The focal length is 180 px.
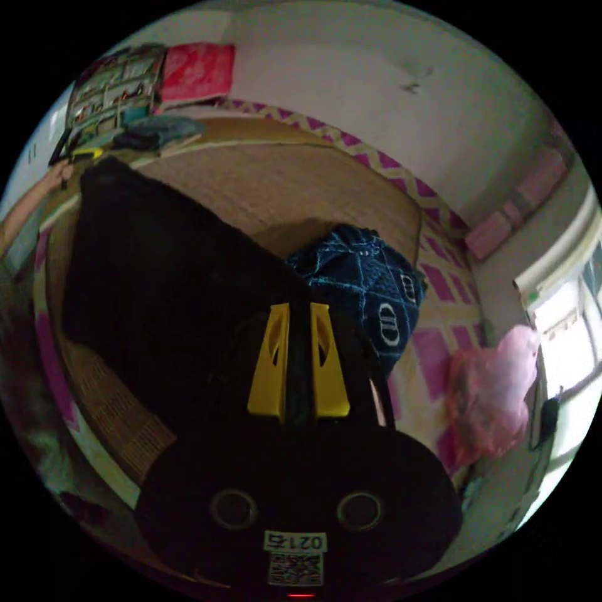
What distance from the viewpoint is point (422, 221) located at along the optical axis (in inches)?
39.29

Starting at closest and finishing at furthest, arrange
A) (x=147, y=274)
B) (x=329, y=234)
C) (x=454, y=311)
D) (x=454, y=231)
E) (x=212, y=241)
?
(x=147, y=274) < (x=212, y=241) < (x=329, y=234) < (x=454, y=311) < (x=454, y=231)

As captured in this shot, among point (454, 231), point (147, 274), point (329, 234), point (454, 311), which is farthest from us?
point (454, 231)

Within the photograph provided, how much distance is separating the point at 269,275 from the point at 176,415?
245 millimetres

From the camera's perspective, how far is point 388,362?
0.989 ft

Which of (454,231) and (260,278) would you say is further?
(454,231)

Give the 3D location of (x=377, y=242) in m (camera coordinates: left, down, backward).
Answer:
(-0.218, -0.190, -0.480)

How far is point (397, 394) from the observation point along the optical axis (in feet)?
1.052

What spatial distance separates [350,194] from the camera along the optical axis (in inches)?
28.03

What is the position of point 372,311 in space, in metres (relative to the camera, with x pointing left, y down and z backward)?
(-0.136, 0.010, -0.339)

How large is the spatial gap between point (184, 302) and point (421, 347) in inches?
21.08

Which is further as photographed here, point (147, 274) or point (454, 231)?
point (454, 231)

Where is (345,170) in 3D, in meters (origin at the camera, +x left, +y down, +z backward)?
(-0.268, -0.866, -0.922)

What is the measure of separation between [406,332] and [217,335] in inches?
13.99

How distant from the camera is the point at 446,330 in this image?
1.631 ft

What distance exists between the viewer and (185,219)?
0.322 m

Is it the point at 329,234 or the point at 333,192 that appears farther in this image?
the point at 333,192

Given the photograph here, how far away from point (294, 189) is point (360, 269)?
410 millimetres

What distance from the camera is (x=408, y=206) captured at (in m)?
1.046

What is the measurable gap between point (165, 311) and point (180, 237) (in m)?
0.172

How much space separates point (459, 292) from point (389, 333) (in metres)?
0.750

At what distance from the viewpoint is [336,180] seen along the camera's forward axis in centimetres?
74.8

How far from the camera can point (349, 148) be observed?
4.210 ft
